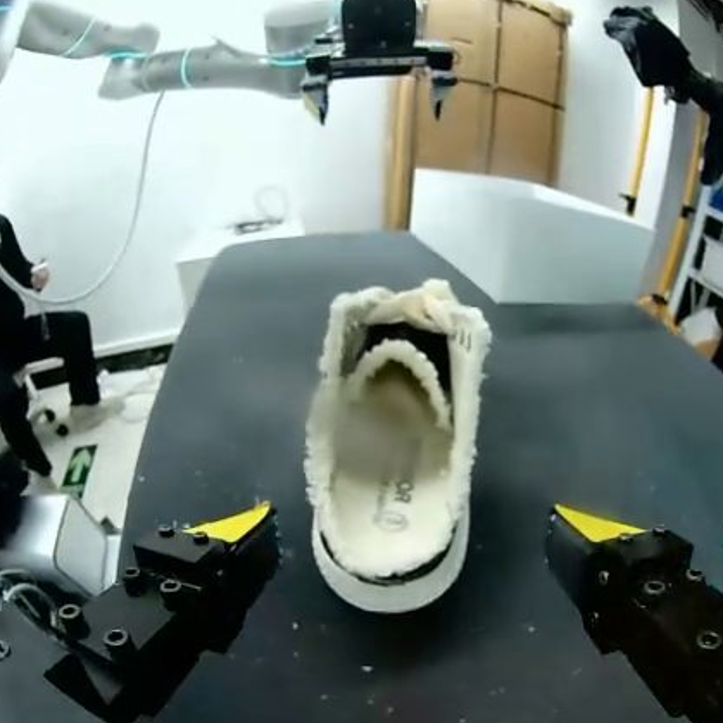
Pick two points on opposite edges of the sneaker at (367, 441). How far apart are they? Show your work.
Physical span ≈ 7.7 cm
Opposite edges: (308, 435), (474, 454)
Span in the image = √((474 − 308)² + (454 − 435)²) = 167 px
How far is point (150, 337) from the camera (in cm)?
144.5
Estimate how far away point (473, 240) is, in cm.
48.7
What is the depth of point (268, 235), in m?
1.21
